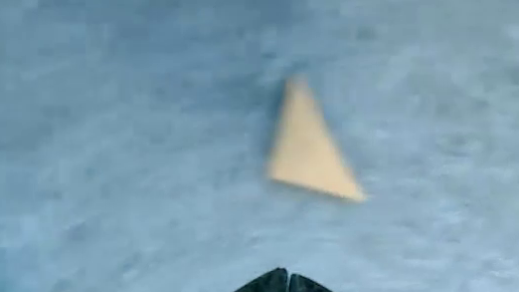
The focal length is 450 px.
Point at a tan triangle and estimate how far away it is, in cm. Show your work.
Position in the image: (306, 159)
Edges: (269, 170), (331, 137)
Apparent span = sqrt((331 - 269)^2 + (170 - 137)^2) = 70 px
Physical span: about 2.4 cm
Depth = focal length * physical span / apparent span = 450 * 2.4 / 70 = 15.4 cm
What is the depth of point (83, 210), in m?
0.169
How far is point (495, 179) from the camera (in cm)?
16.1
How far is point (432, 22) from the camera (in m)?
0.140
